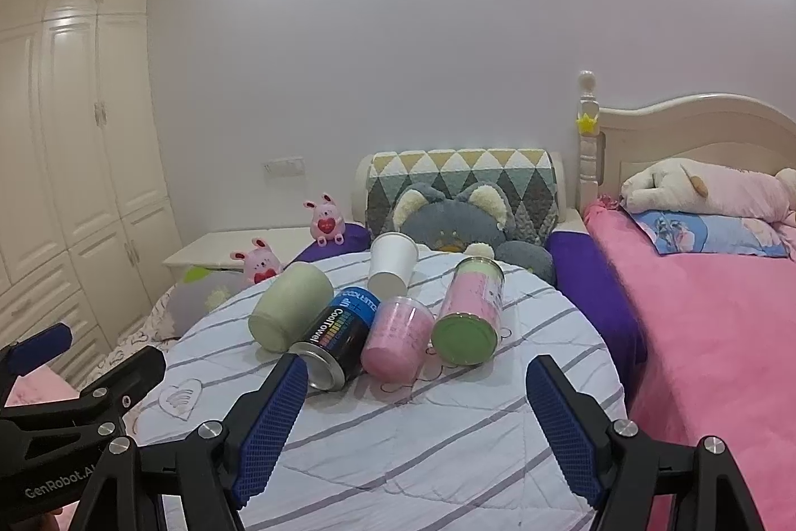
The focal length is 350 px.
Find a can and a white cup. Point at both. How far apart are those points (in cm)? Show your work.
Can: at (332, 345), depth ≈ 31.2 cm
White cup: at (394, 253), depth ≈ 48.0 cm
Offset in the image plane ≈ 10.5 cm
Depth offset = 48.0 − 31.2 = 16.8 cm
Total distance = √(offset in the image plane² + depth offset²) = √(10.5² + 16.8²) = 19.8 cm
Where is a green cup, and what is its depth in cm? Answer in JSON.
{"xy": [294, 299], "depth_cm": 39.0}
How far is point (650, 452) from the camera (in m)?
0.060
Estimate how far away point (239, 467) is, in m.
0.064
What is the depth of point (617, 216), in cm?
106.2
